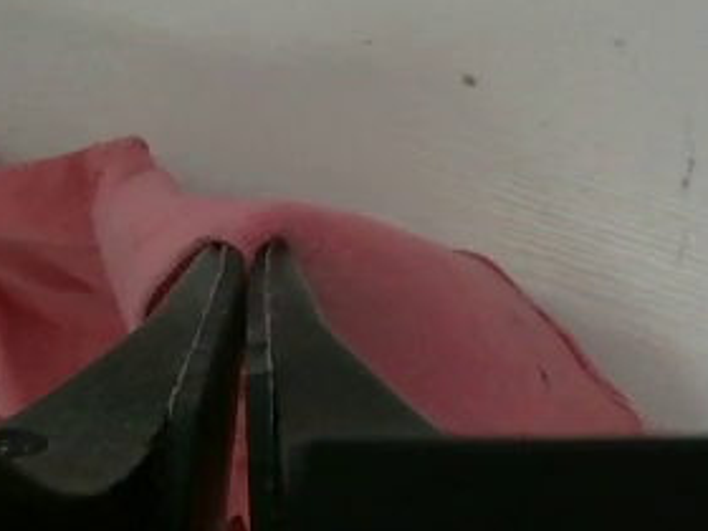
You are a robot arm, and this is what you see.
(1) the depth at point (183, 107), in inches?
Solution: Point (183, 107) lies at roughly 20.8 inches from the camera.
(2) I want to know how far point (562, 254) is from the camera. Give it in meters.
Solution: The distance between the lens and point (562, 254) is 0.485 meters.
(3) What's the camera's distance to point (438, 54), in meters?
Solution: Relative to the camera, point (438, 54) sits at a depth of 0.498 meters.
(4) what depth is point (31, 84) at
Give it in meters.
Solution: The distance between the lens and point (31, 84) is 0.549 meters.
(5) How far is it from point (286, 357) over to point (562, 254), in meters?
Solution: Going straight from point (286, 357) to point (562, 254) covers 0.401 meters.
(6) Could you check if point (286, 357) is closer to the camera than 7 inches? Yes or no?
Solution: yes
